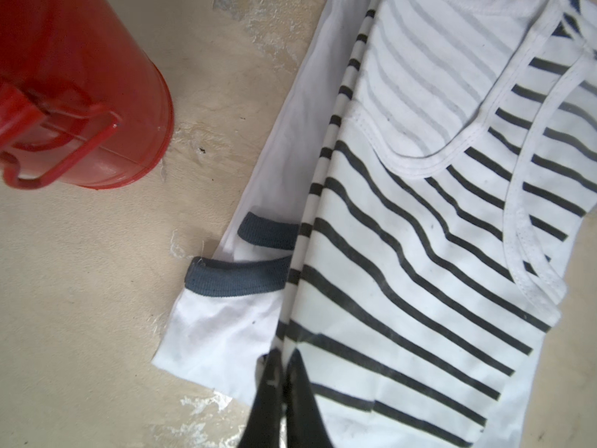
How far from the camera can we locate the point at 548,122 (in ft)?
0.61

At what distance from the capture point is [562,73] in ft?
0.62

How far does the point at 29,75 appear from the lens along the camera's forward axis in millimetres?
64

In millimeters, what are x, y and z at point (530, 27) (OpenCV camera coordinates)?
(165, -131, 184)

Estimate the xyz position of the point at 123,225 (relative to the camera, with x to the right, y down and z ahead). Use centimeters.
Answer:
(-11.6, 0.1, 15.9)

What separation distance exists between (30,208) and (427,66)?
270mm

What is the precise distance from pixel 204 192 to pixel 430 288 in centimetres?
15.7

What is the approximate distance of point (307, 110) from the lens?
0.17 metres

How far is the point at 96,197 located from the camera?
6.15 inches

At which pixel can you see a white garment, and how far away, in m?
(218, 334), 0.161 m

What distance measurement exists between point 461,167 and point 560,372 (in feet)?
0.60

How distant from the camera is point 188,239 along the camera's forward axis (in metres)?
0.17

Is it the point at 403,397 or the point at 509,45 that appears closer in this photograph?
the point at 403,397

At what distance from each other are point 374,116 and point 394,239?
0.224 ft

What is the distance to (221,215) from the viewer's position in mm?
168

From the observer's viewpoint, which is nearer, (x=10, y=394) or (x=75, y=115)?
(x=75, y=115)

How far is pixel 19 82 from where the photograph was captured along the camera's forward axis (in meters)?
0.06

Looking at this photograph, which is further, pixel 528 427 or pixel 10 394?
pixel 528 427
